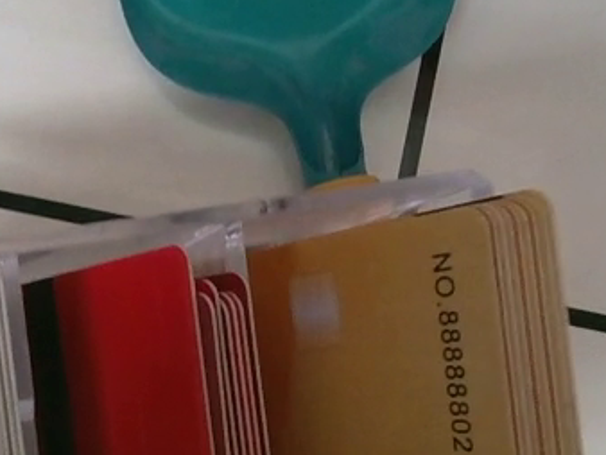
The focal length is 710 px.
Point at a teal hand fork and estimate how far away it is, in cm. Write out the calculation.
Location: (289, 27)
Opposite edges: (133, 35), (438, 35)
Size in pixels = 438 − 133 = 305 px
True size ≈ 6.5 cm
Distance = focal length × true size / size in pixels = 710 × 6.5 / 305 = 15.1 cm
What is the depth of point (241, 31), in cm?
15.0
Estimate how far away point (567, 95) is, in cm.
15.7
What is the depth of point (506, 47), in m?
0.16
